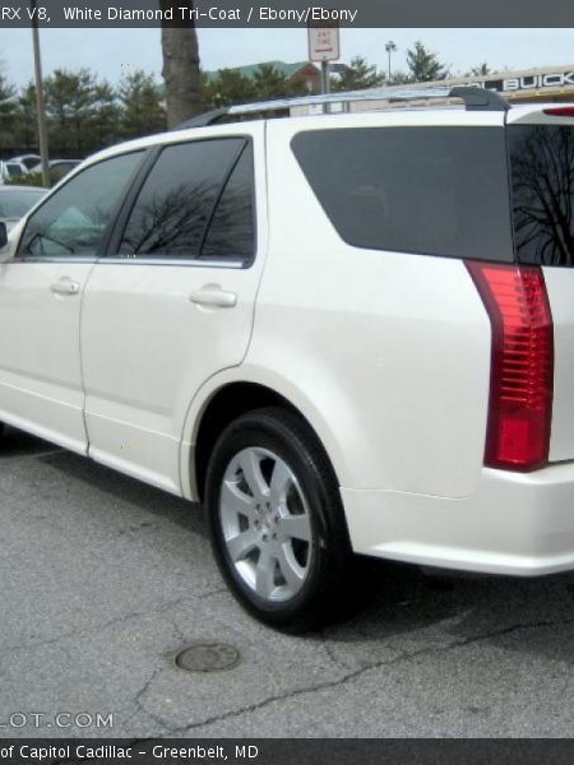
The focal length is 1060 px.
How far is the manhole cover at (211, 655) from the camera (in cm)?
367.0
